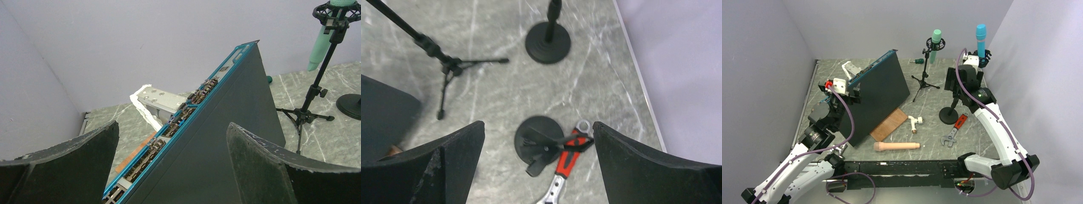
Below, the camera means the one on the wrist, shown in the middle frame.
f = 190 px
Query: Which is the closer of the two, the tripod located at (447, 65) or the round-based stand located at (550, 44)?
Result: tripod
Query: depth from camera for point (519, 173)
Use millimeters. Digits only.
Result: 396
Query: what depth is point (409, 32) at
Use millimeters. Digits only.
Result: 250
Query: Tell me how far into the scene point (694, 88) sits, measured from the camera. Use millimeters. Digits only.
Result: 357
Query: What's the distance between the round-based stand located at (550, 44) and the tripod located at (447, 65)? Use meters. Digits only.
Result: 0.225
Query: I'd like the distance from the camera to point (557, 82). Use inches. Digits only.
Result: 17.2
